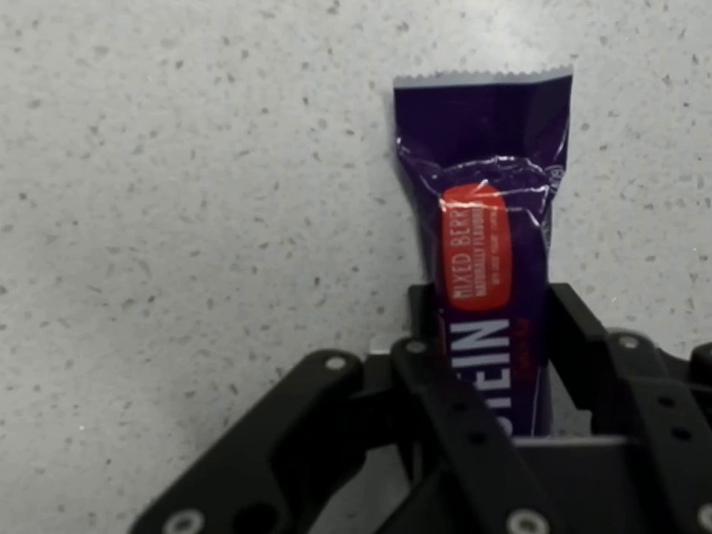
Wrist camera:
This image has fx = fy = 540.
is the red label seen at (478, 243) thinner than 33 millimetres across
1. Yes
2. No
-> 1. Yes
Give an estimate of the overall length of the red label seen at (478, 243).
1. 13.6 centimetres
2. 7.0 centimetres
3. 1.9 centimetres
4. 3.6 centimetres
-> 4. 3.6 centimetres
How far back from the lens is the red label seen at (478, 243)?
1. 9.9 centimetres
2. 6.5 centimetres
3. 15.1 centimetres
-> 3. 15.1 centimetres
